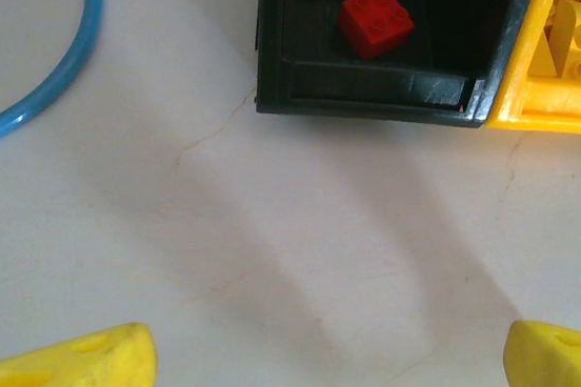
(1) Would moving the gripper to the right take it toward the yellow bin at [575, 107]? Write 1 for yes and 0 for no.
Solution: 1
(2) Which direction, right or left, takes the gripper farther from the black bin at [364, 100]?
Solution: left
